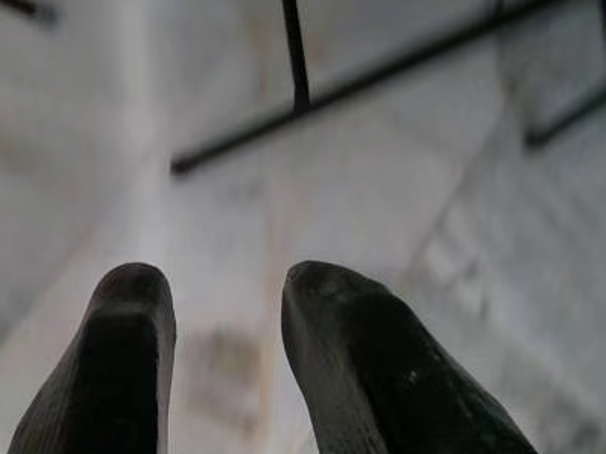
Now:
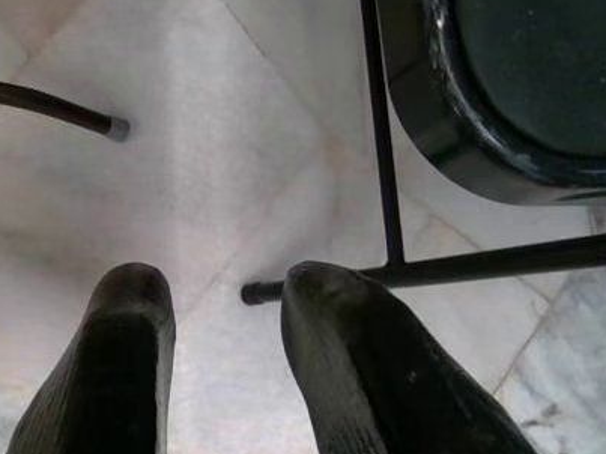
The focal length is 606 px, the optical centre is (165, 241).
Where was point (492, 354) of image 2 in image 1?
[413, 214]
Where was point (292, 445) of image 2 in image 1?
[227, 307]
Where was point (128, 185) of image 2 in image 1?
[57, 71]
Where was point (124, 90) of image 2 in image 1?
out of view
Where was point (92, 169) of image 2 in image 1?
[21, 56]
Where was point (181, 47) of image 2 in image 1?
out of view
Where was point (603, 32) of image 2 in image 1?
out of view
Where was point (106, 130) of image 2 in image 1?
[31, 14]
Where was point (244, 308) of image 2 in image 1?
[174, 179]
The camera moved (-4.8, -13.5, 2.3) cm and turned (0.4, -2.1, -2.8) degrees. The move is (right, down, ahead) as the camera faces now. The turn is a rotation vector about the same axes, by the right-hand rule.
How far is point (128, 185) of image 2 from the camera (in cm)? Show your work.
In image 1: (57, 71)
Lens distortion: small
Corrected for the turn = (57, 71) rotated by (-0.4, 2.1, 2.8) degrees = (88, 72)
Disparity in y = 72 - 185 = -113 px
Pixels from centre = 72 - 241 = -169 px
Depth = (focal length * move down - pixels from centre * move ahead) / disparity = (606 * (-13.5) - (-169) * 2.3) / (-113) = (-8181 - (-388.7)) / (-113) = -7792.3 / (-113) = 69.0 cm
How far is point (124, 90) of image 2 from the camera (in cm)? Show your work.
In image 1: out of view, so can't triangulate
Depth by eye: about 69.6 cm
